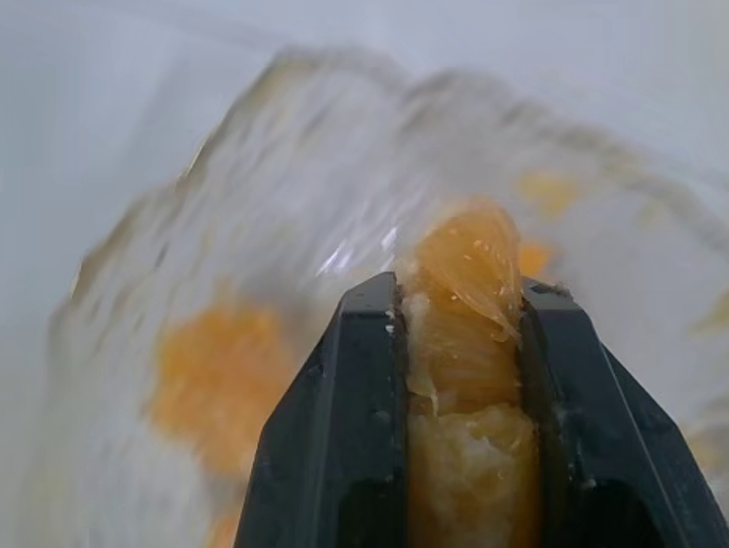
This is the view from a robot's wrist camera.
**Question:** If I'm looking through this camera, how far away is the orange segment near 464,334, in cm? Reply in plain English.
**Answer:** Roughly 7.9 cm.

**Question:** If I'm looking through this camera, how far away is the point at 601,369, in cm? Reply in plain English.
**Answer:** Roughly 6.8 cm.

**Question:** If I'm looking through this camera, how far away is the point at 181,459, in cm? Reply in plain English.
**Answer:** Roughly 18.4 cm.

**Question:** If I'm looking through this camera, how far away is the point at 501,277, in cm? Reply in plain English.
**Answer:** Roughly 8.5 cm.

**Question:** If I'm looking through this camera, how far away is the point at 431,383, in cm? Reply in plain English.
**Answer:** Roughly 7.4 cm.

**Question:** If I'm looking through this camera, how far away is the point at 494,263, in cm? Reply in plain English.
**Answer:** Roughly 8.6 cm.

